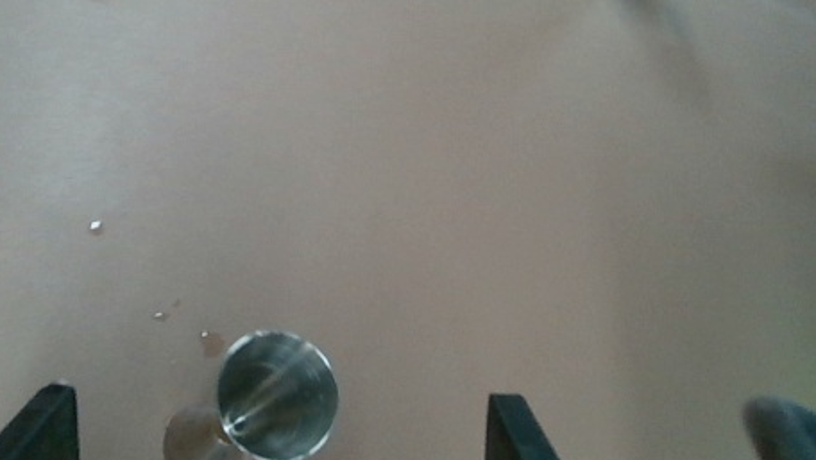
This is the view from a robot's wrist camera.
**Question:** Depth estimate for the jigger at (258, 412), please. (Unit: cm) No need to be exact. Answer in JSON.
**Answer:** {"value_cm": 26}

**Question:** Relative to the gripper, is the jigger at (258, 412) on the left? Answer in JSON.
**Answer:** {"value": true}

